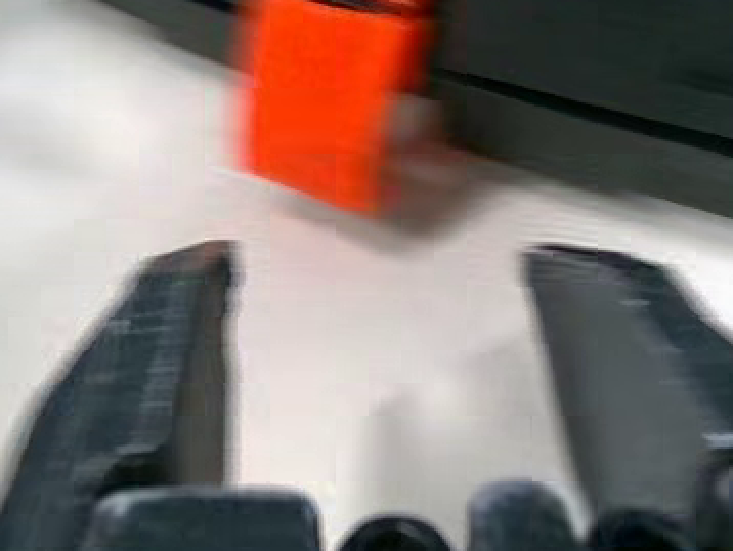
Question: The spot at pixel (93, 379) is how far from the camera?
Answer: 0.069 metres

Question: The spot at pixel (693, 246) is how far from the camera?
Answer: 0.153 metres

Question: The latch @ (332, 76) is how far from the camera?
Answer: 0.130 metres

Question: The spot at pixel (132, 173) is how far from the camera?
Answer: 0.161 metres

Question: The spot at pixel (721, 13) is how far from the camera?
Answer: 0.113 metres

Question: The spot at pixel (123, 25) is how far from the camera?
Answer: 0.186 metres

